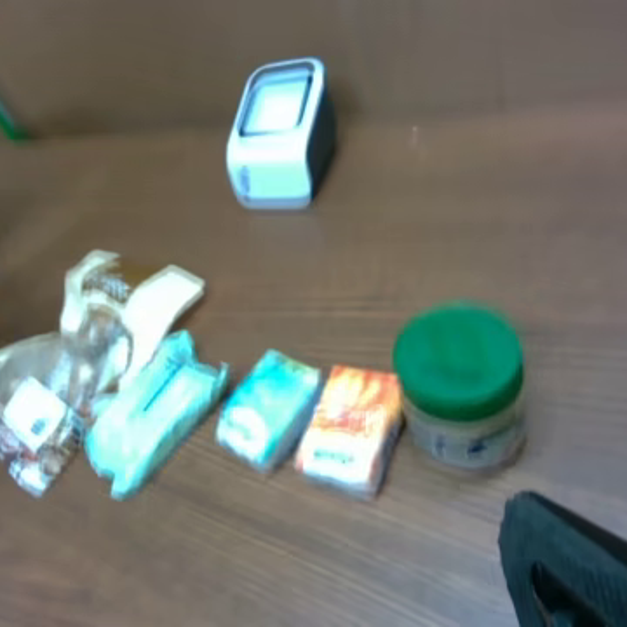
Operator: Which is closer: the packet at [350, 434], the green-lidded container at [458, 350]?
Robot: The green-lidded container
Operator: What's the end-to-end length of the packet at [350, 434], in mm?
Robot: 79 millimeters
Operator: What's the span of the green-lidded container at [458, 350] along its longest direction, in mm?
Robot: 95 millimeters
